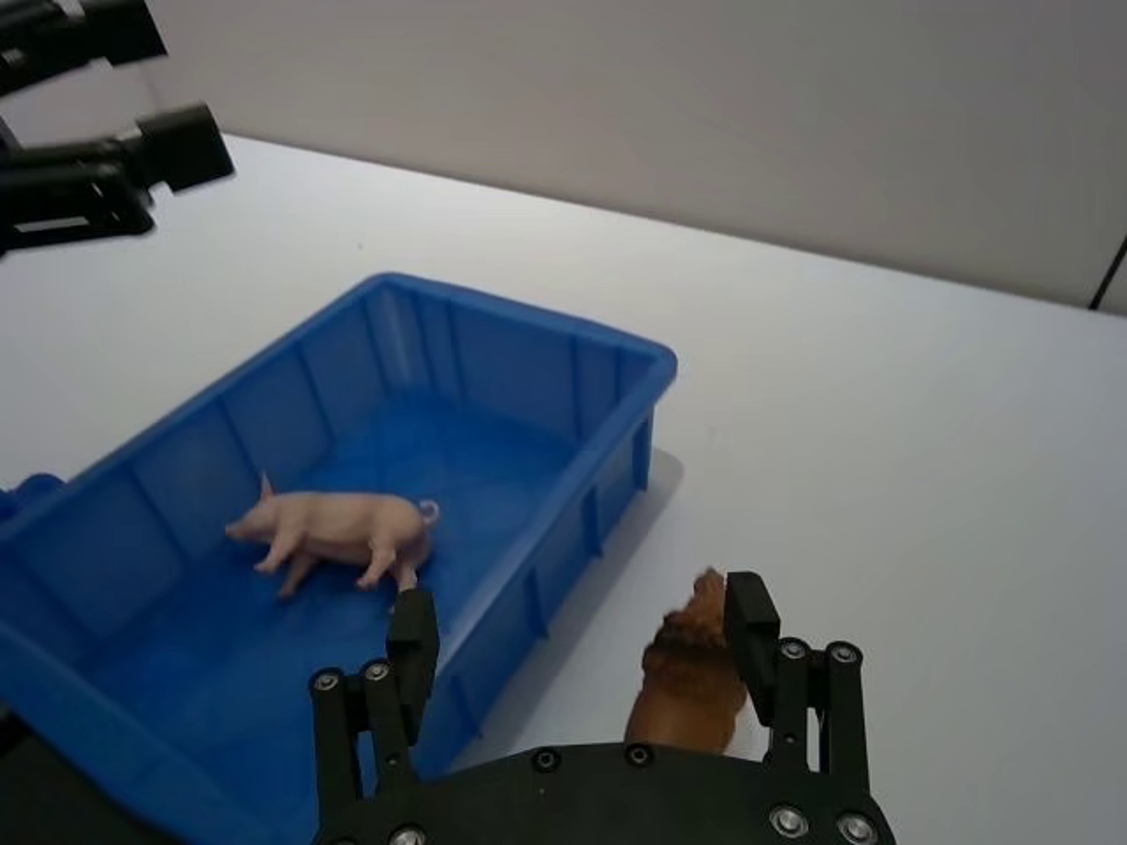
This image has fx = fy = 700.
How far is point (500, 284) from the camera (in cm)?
50.4
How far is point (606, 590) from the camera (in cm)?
30.4
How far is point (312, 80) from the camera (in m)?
0.667
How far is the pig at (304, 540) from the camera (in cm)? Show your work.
Real size ~ 9.1 cm
Endpoints: (226, 528), (426, 560)
Size in the image = sqrt((426 - 226)**2 + (560 - 528)**2) = 203 px
Distance from the camera = focal length * real size / size in the image = 700 * 9.1 / 203 = 31.4 cm
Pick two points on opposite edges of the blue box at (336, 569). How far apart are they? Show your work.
Real size ~ 25.4 cm
Endpoints: (61, 747), (672, 353)
Size in the image = sqrt((672 - 61)**2 + (747 - 353)**2) = 727 px
